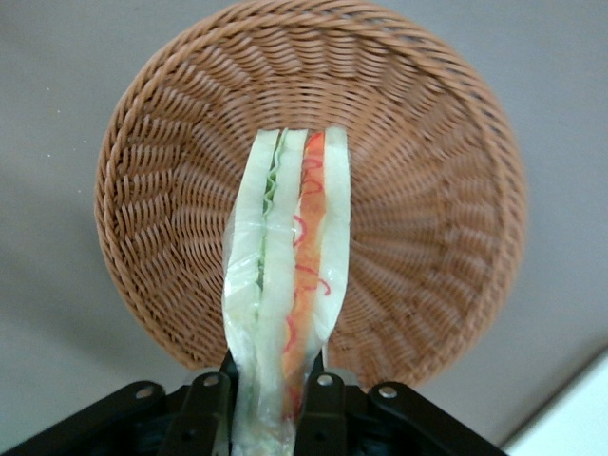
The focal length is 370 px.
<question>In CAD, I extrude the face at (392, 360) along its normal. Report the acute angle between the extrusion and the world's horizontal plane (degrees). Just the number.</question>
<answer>31</answer>
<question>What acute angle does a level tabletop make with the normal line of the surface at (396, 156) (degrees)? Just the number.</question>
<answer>84</answer>
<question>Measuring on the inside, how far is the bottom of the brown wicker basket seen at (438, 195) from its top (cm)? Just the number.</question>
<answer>4.5</answer>
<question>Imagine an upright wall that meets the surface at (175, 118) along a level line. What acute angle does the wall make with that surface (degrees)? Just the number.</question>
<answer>28</answer>
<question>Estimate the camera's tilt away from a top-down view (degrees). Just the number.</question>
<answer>18</answer>
